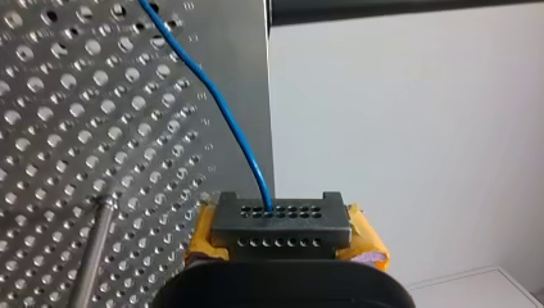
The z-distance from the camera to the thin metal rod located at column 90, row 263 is 9.4 inches.
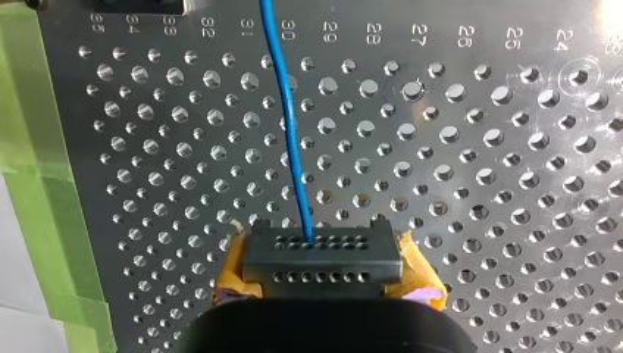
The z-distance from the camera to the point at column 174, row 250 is 11.0 inches.
